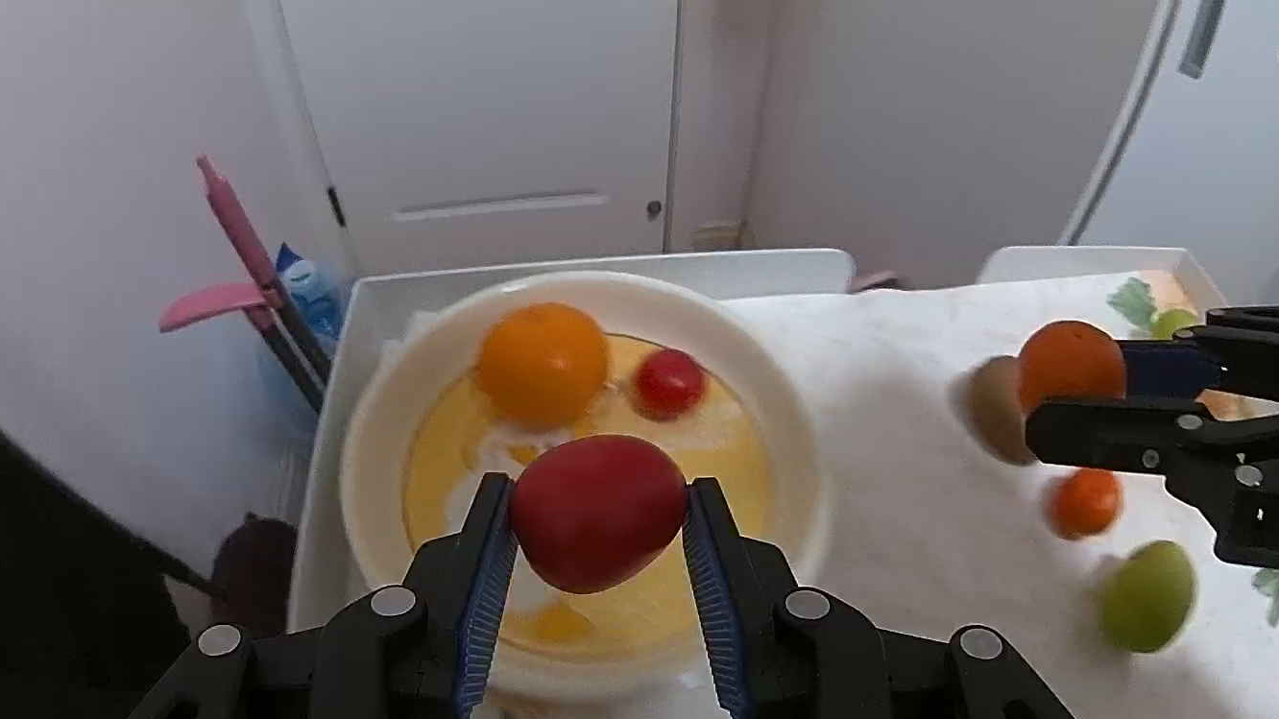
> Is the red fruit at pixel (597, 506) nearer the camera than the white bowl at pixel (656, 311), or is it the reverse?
red fruit
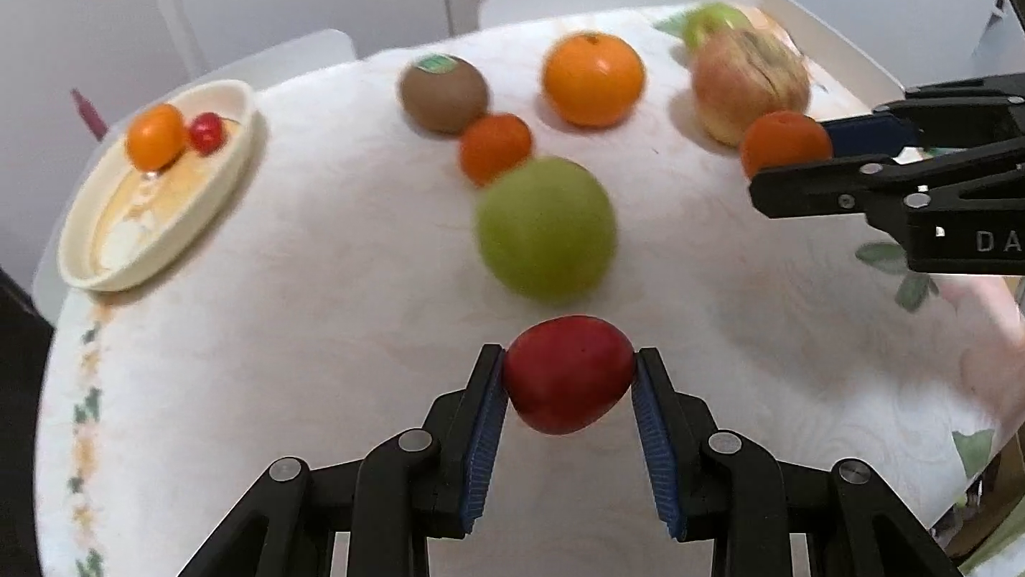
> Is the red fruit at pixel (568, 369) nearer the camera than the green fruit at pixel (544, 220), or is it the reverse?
red fruit
